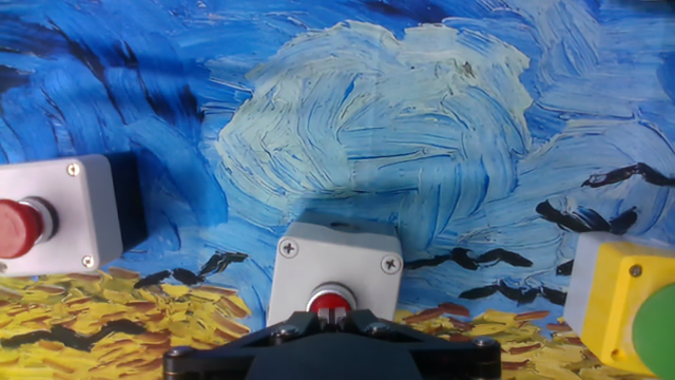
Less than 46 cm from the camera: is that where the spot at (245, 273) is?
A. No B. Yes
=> B
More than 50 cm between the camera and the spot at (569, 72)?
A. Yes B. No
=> B
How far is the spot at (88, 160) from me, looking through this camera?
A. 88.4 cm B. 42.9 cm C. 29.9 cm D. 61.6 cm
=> C
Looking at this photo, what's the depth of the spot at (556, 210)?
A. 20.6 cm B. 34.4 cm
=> B
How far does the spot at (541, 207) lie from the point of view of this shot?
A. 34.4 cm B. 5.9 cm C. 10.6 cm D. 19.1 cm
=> A
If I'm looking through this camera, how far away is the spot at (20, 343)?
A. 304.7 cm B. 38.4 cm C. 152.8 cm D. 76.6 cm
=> B
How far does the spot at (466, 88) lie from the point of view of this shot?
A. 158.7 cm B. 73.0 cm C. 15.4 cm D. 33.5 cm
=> D
